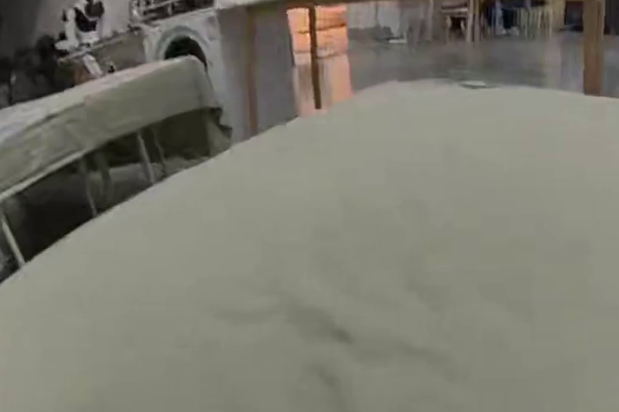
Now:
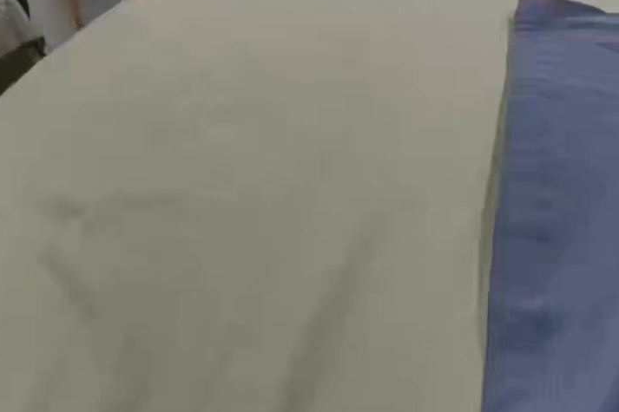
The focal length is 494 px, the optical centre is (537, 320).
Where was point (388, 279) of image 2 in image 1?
out of view
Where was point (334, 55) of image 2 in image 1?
[573, 247]
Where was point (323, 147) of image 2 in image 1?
[591, 345]
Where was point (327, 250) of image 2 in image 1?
out of view
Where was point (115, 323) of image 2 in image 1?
out of view
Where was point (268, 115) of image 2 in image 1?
[531, 298]
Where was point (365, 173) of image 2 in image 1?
out of view
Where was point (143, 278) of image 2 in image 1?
out of view
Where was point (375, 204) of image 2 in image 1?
out of view
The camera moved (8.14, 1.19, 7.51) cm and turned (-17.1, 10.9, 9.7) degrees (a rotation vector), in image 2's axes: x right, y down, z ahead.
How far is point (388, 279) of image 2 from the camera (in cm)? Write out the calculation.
Same point in image 1: out of view, so can't triangulate
Depth by eye ≈ 18.1 cm
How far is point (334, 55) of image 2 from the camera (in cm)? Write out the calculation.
Same point in image 1: (573, 247)
Lens distortion: too large to triangulate
Depth by eye ≈ 31.3 cm
